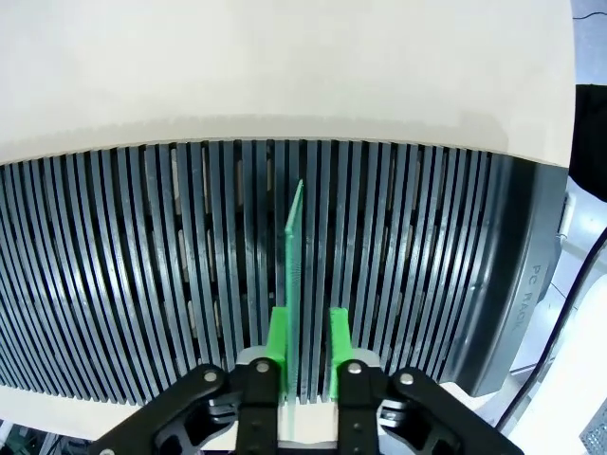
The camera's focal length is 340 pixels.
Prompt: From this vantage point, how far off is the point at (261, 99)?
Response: Its depth is about 17.1 cm.

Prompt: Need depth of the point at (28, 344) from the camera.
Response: Roughly 17.7 cm.

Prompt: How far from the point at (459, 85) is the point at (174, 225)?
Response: roughly 18.7 cm

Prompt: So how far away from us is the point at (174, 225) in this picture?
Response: Close to 16.7 cm.

